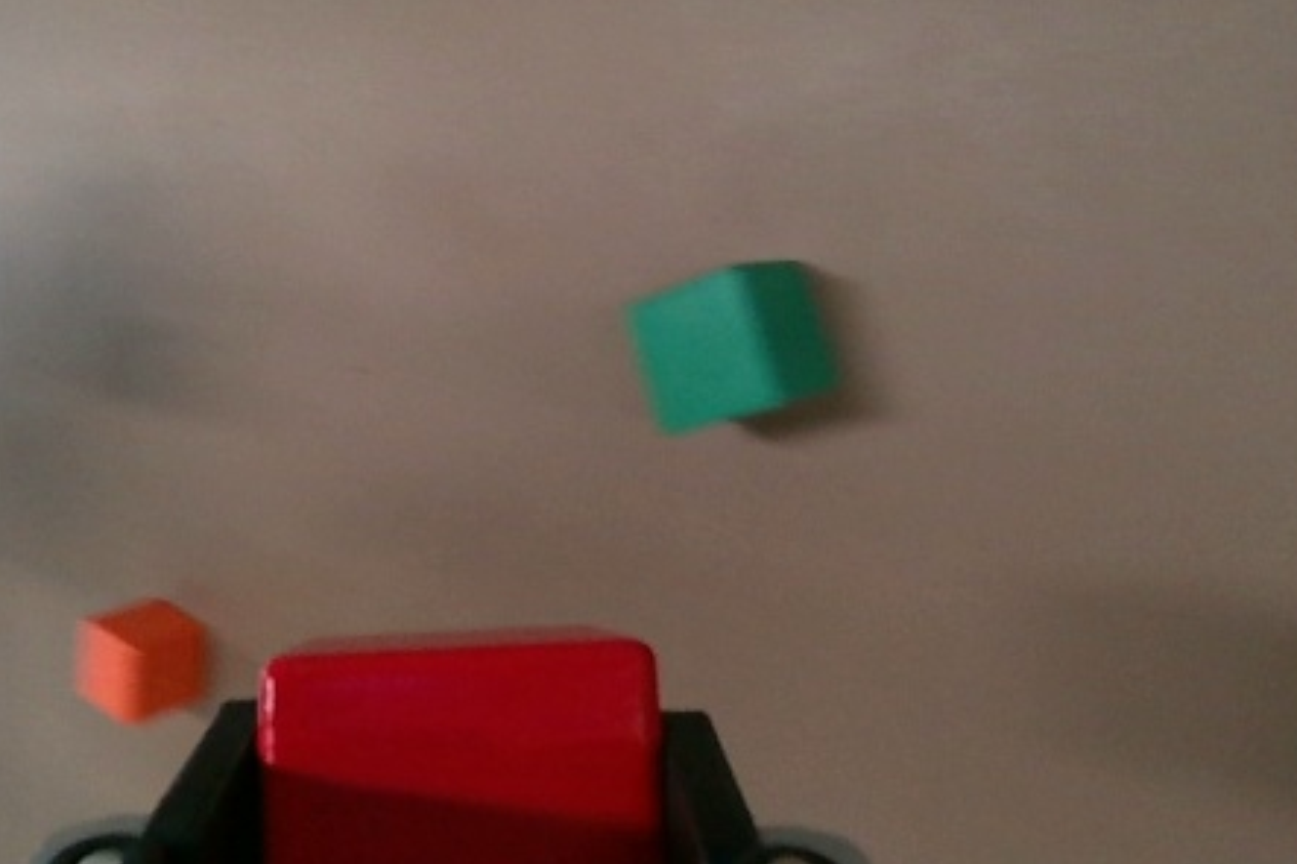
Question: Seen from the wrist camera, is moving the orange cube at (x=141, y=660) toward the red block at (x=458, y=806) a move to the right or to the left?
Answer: right

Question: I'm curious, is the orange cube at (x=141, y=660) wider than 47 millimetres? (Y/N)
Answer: Y

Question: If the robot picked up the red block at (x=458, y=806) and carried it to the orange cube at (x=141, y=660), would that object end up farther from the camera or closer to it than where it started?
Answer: farther

